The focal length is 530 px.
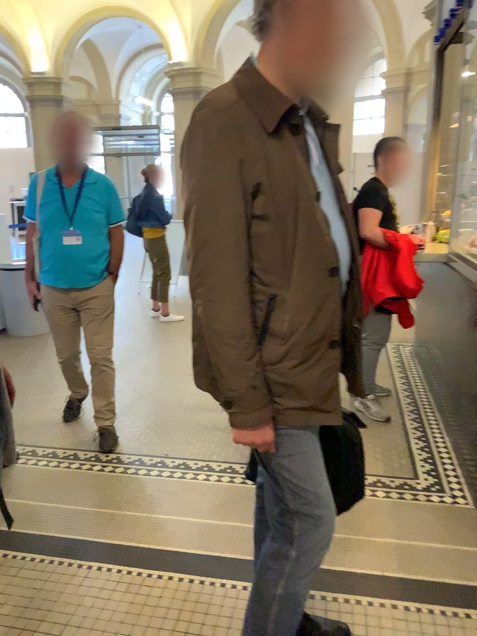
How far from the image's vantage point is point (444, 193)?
3184 millimetres

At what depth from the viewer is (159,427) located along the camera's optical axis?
3.21 meters

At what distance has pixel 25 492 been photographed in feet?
8.40

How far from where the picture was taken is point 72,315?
9.73 ft

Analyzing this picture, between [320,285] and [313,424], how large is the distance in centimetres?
36

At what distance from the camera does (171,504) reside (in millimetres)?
2418

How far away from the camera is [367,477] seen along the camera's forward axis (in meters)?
2.62

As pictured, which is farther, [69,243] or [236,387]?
[69,243]

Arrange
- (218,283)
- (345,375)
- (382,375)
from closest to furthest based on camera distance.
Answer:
(218,283)
(345,375)
(382,375)

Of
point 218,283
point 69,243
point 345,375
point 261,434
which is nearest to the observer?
point 218,283

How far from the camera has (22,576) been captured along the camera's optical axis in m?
1.99

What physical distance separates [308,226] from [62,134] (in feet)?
6.67

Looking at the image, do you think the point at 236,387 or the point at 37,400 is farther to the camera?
the point at 37,400

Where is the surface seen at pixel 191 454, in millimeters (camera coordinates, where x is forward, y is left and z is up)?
(2863, 261, -749)

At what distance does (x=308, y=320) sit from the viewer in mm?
1209

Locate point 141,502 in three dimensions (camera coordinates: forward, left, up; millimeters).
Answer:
(2445, 452, -857)

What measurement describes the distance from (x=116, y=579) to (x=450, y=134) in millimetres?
2937

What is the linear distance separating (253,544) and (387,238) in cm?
212

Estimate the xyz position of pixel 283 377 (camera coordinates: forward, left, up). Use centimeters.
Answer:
(125, -10, -14)

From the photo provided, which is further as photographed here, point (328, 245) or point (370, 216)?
point (370, 216)

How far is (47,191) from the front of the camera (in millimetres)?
2811

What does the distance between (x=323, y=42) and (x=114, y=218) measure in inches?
77.5

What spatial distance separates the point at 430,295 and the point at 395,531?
1767mm
